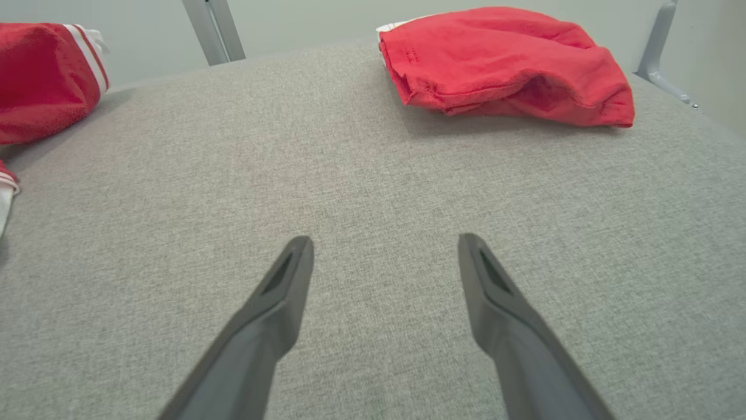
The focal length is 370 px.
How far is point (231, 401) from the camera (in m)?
0.062
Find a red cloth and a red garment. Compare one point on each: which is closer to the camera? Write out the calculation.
Red cloth: pixel (504, 61), depth ≈ 23.0 cm
Red garment: pixel (3, 82), depth ≈ 27.8 cm
Depths: 23.0 < 27.8
Closer: red cloth
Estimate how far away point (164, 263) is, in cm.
19.6
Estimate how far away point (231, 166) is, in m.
0.247
